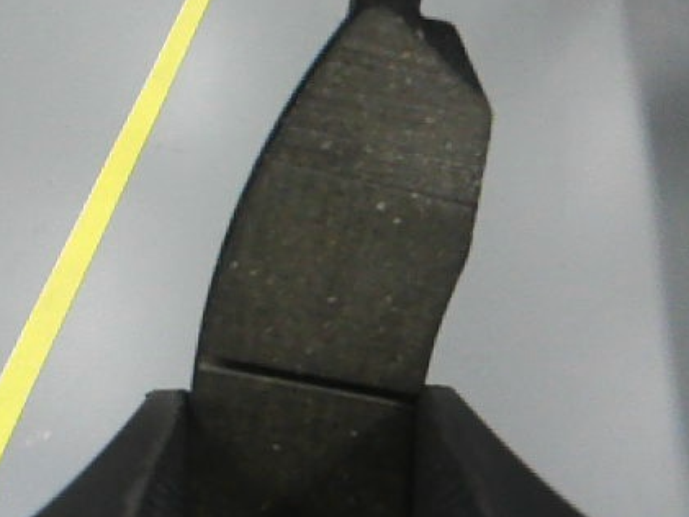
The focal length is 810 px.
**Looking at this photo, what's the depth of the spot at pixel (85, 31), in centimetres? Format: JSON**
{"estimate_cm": 180.0}

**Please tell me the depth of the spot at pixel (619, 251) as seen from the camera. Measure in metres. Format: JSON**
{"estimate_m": 1.481}

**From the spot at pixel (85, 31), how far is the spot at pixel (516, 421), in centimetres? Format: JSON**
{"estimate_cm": 126.3}

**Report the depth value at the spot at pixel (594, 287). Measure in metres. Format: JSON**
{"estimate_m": 1.422}

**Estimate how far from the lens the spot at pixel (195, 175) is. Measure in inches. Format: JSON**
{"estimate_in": 60.1}

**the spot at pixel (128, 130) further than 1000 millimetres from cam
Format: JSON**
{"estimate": true}

